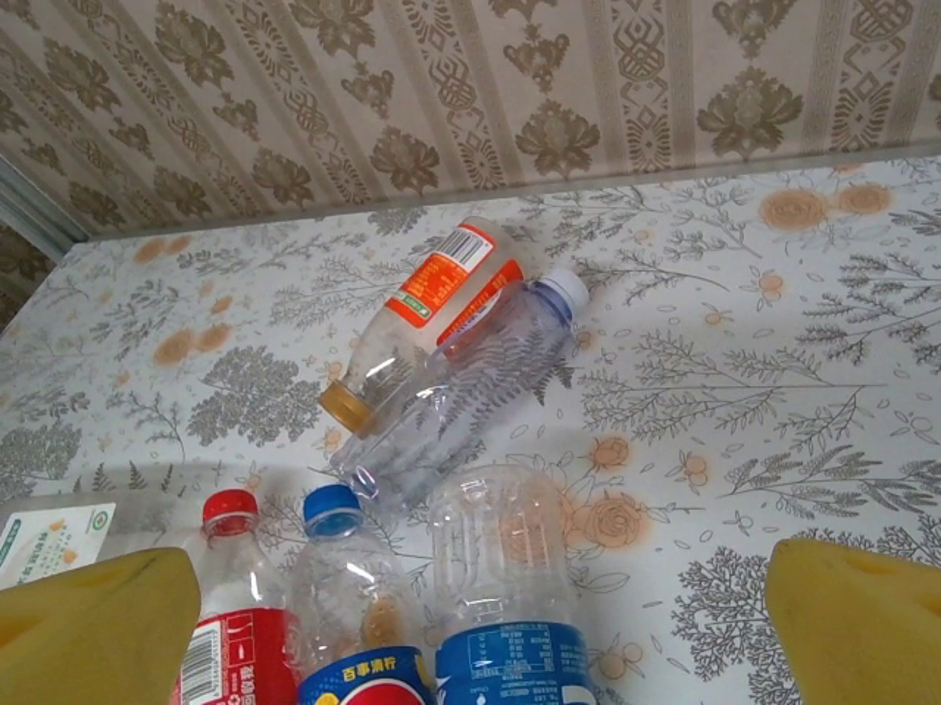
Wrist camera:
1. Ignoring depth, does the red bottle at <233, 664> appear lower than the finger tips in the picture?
yes
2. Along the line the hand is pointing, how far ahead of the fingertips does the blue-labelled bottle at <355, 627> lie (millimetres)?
131
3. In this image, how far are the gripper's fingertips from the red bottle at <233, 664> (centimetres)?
23
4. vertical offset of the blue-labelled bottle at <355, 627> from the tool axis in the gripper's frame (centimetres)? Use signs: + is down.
17
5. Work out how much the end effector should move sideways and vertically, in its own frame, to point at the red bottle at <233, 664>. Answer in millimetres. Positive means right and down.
(-110, 167)
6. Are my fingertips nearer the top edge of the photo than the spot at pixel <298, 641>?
yes
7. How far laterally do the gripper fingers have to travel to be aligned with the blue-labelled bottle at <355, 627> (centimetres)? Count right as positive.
-6
